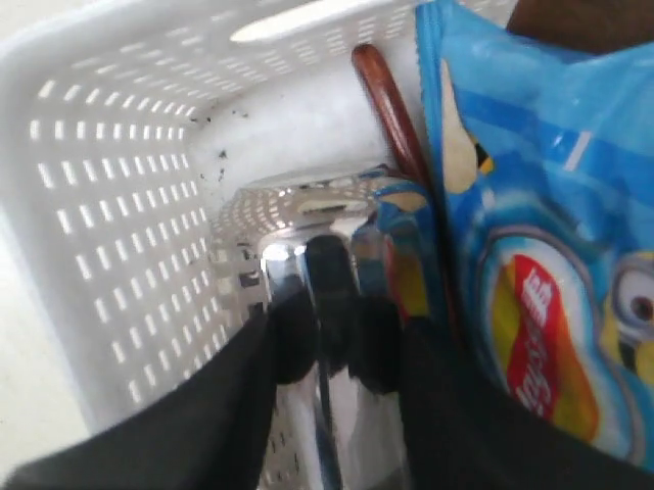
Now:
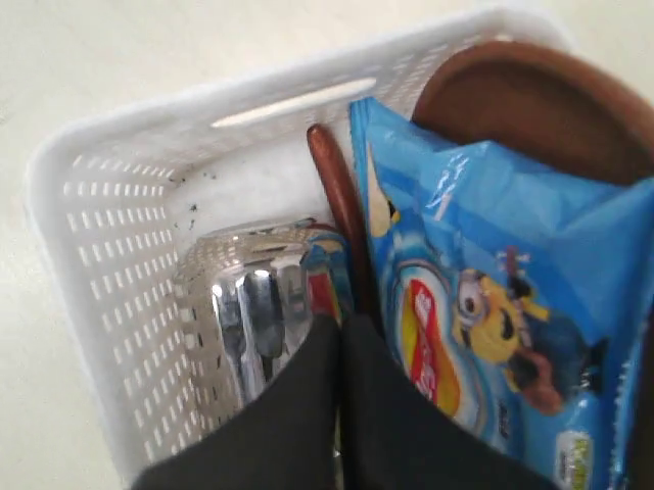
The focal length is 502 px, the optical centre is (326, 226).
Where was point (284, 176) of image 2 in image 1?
[333, 112]
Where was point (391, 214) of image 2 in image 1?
[480, 162]
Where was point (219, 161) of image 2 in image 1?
[251, 95]
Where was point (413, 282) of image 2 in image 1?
[518, 258]
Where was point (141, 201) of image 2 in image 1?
[154, 147]
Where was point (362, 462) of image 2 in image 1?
on the gripper
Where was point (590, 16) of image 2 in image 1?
out of view
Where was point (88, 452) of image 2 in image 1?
hidden
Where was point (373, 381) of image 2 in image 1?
on the gripper
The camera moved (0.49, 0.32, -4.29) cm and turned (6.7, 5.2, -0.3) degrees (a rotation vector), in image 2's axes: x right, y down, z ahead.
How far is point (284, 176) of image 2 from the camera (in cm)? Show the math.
Match in image 1: (333, 112)
Lens distortion: small
Corrected for the turn = (333, 112) rotated by (-6.7, -5.2, 0.3) degrees = (288, 172)
Disparity in x = 288 − 284 = 4 px, too small to triangulate
Depth by eye ≈ 21.7 cm
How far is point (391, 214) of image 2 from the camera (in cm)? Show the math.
Match in image 1: (480, 162)
Lens distortion: small
Corrected for the turn = (480, 162) rotated by (-6.7, -5.2, 0.3) degrees = (431, 223)
Disparity in x = 431 − 391 = 40 px
Pixels from centre = 431 − 326 = 105 px
Depth = (focal length × move right − pixels from centre × move ahead) ÷ disparity = (502 × 0.49 − 105 × (-4.29)) ÷ 40 = (245.98 − (-450.45)) ÷ 40 = 696.43 ÷ 40 = 17.4 cm
